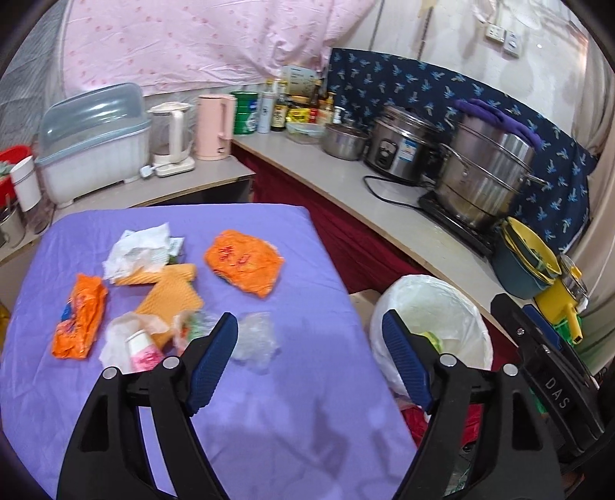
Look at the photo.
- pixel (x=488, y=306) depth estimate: 40.4 cm
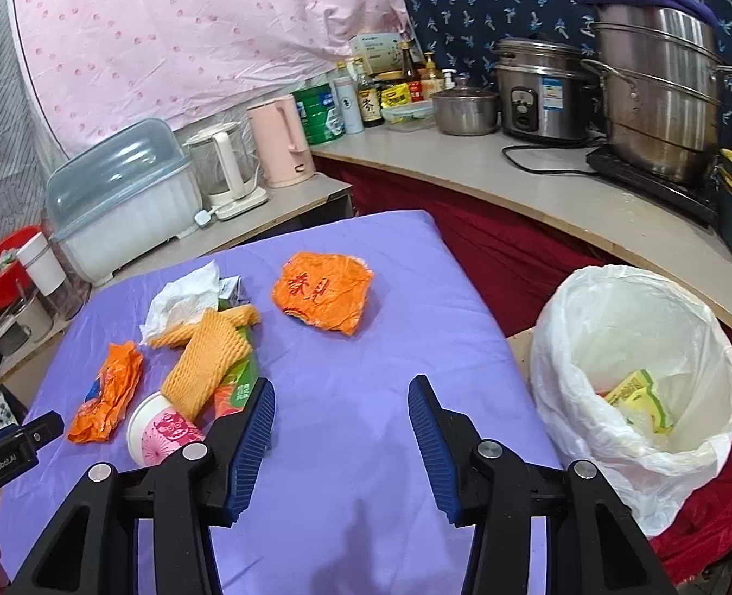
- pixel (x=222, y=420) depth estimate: 8.7 cm
